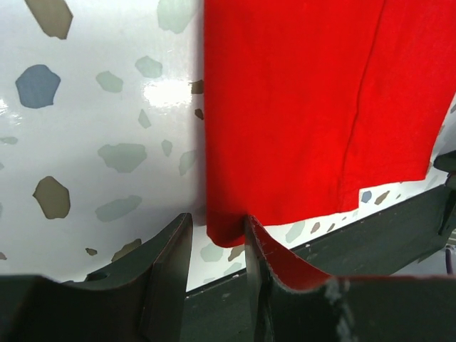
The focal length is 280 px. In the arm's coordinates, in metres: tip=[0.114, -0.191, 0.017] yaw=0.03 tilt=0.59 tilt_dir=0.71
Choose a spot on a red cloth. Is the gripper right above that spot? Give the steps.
Red cloth: pixel (290, 64)
Where the gripper would land: (212, 213)
Offset right in the image ~ 0.046 m
Offset up in the image ~ 0.075 m
Image right, in the arm's axes = (cos(yaw), sin(yaw)) = (cos(0.03), sin(0.03)) = (1.000, 0.030)
Image up, in the arm's axes = (-sin(yaw), cos(yaw)) = (-0.030, 1.000)
Move = offset right * image right + offset up * image up = 0.046 * (1.000, 0.030) + 0.075 * (-0.030, 1.000) = (0.044, 0.076) m
Goal = tip + move = (0.114, -0.191) + (0.044, 0.076) = (0.158, -0.115) m
Distance to move = sqrt(0.044**2 + 0.076**2) = 0.088 m
Lined up (within 0.02 m)? 0.088 >= 0.02, so no
